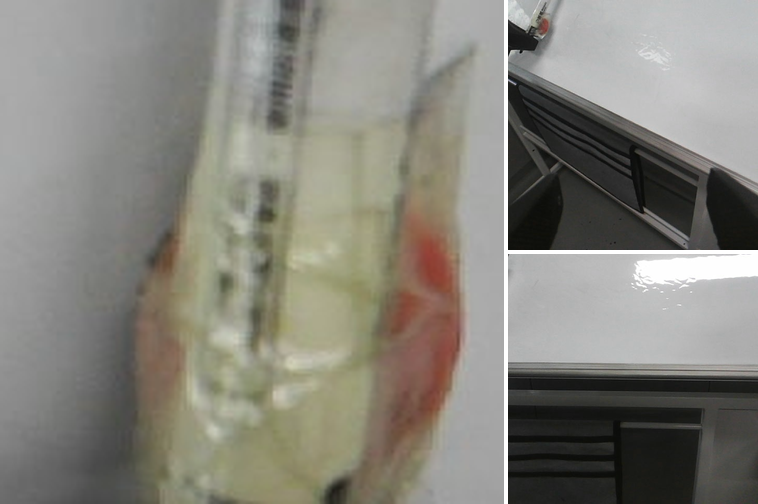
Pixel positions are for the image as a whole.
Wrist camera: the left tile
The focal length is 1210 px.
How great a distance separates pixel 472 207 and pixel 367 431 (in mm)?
44

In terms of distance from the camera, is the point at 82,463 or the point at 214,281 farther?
the point at 82,463

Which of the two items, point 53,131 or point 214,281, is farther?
point 53,131

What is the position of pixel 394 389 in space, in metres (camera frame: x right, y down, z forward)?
(0.011, 0.011, 0.094)

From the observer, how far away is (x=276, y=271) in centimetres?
8.5

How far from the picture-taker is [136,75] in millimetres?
116

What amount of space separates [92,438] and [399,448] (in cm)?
4.3

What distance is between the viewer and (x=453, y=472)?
0.467ft

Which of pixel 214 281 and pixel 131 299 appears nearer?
pixel 214 281

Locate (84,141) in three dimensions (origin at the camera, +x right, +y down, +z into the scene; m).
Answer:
(-0.016, -0.011, 0.118)

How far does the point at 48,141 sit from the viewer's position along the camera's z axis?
0.385 feet

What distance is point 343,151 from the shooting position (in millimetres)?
82

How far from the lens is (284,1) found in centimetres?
8.0

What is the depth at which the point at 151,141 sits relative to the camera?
0.389 ft

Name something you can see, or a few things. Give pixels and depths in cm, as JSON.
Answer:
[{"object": "marker", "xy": [296, 274], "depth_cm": 8.5}]

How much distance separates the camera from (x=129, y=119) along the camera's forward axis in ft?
0.386

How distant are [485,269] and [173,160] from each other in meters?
0.037
